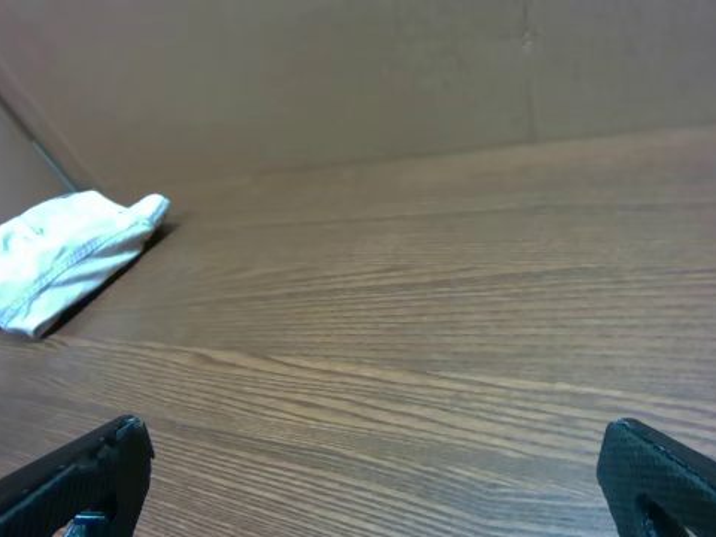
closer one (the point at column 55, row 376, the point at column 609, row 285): The point at column 609, row 285.
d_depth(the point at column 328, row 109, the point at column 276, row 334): 9.3 inches.
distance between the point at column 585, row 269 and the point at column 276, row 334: 10.1 inches.
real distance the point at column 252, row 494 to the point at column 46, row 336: 14.7 inches.
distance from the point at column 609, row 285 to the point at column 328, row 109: 17.4 inches.
